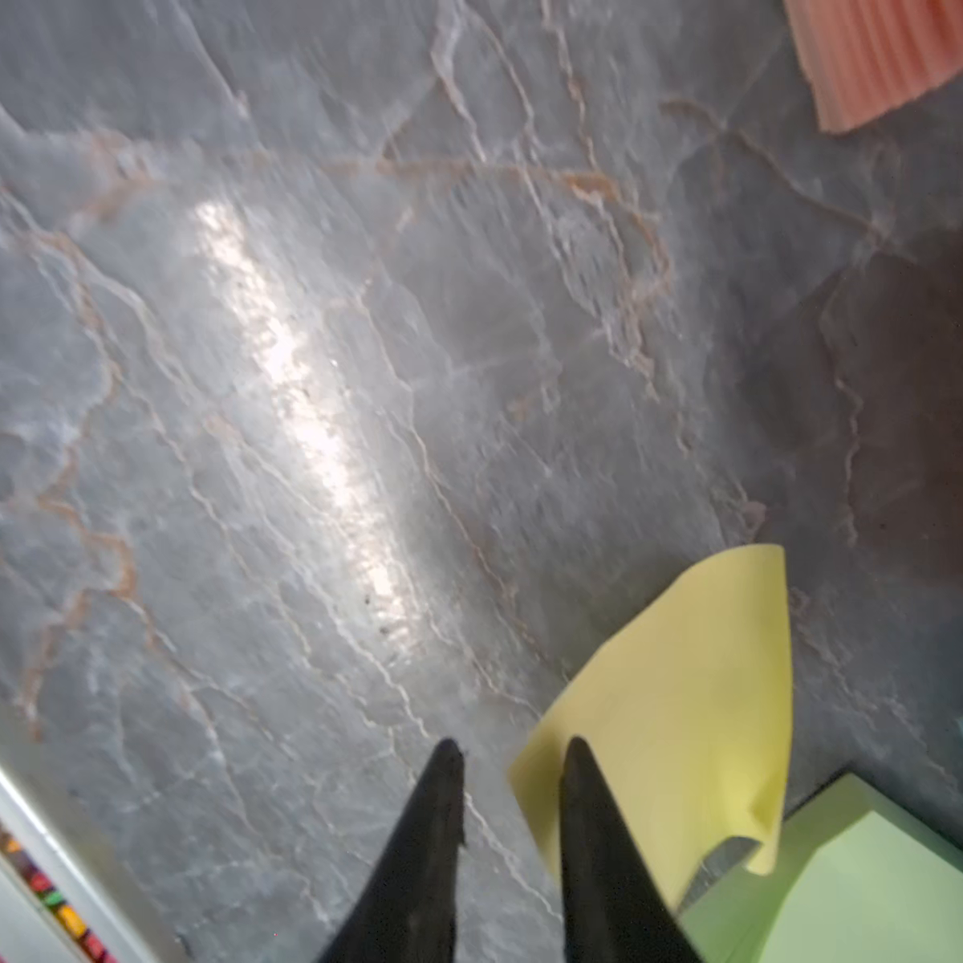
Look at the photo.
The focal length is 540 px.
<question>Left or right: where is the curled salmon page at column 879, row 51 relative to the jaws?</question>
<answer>Hmm, right.</answer>
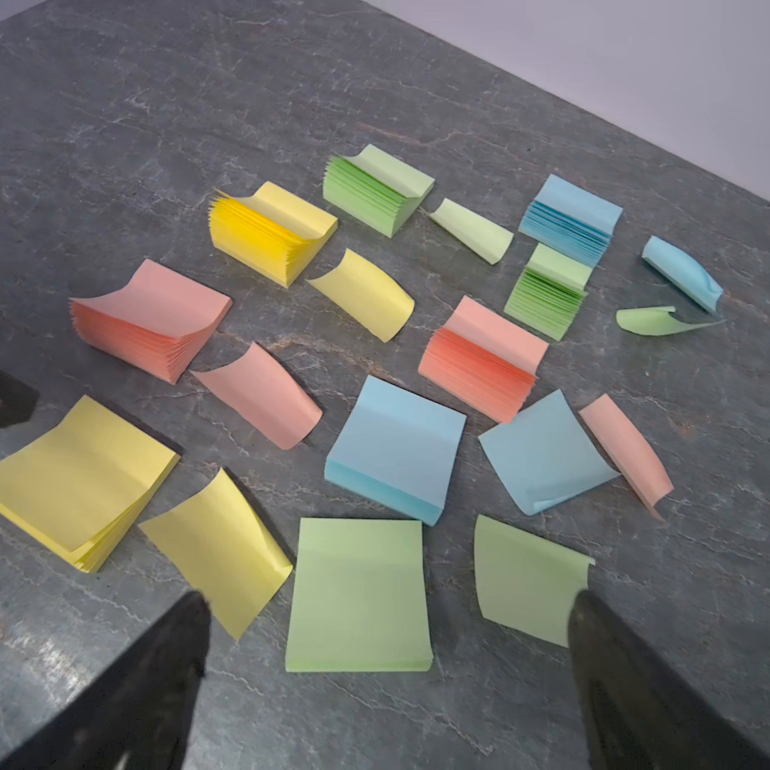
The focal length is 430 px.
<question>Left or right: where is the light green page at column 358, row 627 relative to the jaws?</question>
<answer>Hmm, left.</answer>
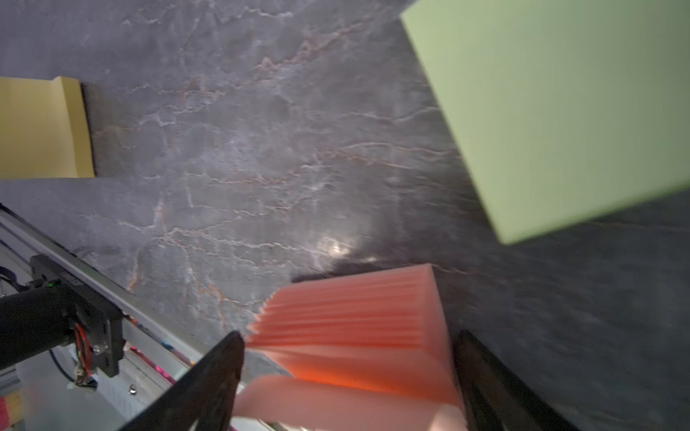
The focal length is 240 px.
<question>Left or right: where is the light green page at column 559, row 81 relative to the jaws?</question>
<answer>Hmm, right.</answer>
